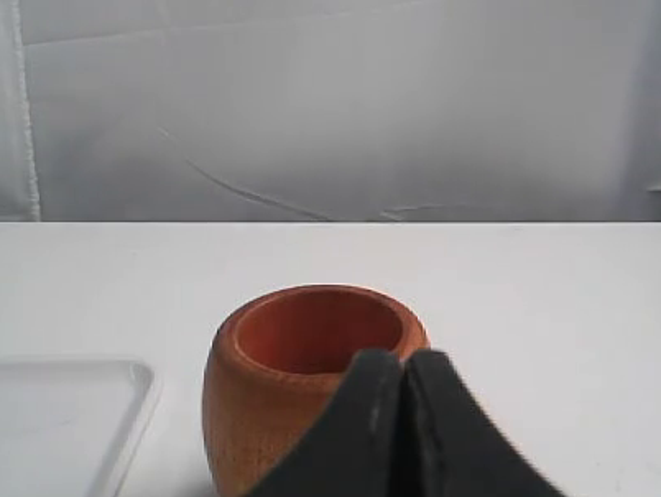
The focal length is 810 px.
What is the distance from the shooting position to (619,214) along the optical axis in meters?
0.831

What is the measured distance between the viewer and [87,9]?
0.755 m

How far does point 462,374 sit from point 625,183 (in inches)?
15.46

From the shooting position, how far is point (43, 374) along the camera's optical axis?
543 mm

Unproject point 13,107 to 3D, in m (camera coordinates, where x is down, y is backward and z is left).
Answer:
(-0.133, -0.789, 0.297)

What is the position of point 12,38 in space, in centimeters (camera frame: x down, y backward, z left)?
(-19.2, -76.3, 28.9)

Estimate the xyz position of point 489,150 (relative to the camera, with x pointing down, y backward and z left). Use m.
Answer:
(-0.099, -0.804, -0.160)

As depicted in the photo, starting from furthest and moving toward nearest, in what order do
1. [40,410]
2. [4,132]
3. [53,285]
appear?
1. [4,132]
2. [53,285]
3. [40,410]

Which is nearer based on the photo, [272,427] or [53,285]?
[272,427]

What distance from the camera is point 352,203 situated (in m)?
0.830

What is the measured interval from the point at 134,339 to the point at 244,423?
0.279 metres

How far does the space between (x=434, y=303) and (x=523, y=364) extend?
99 mm

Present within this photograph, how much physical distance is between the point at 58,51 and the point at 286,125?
8.63 inches

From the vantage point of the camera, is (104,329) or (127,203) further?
(127,203)

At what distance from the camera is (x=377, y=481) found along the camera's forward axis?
8.0 centimetres

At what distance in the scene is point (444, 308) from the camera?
0.604 metres

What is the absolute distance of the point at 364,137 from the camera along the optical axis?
2.628ft

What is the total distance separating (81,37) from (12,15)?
6.0 centimetres

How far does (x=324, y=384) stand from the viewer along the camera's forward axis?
0.311 m

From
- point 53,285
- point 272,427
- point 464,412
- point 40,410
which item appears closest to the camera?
point 464,412

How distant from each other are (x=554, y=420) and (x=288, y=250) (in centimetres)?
30.0

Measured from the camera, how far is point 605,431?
1.530ft
